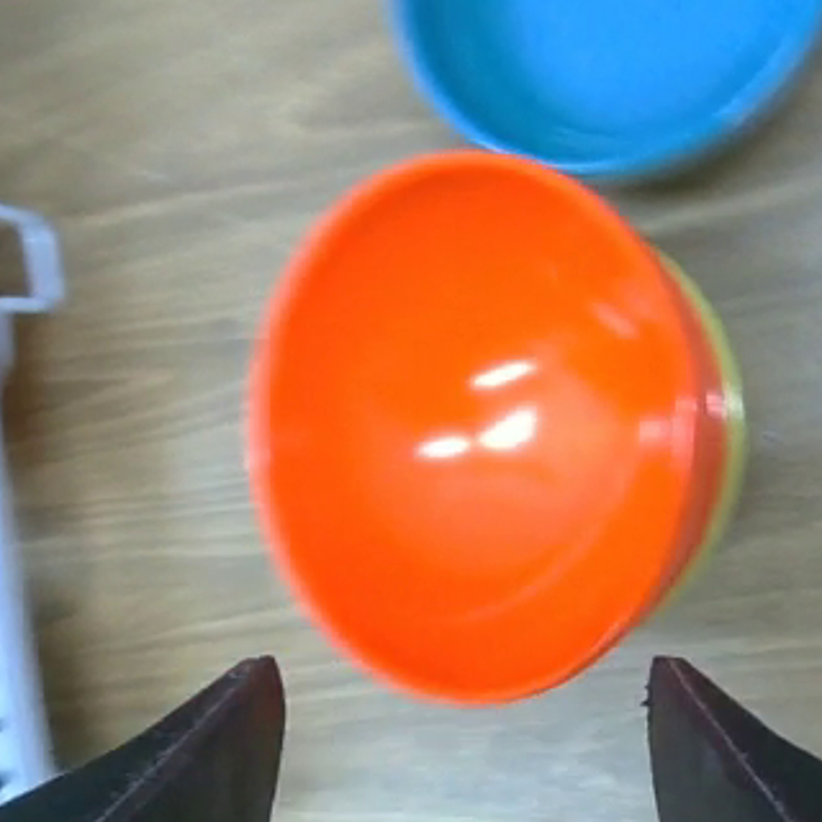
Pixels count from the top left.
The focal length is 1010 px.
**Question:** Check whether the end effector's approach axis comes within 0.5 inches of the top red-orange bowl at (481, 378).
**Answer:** no

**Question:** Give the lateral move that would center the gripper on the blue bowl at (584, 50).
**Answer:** 1.2 inches right

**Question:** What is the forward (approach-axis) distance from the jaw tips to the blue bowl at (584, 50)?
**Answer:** 8.3 inches

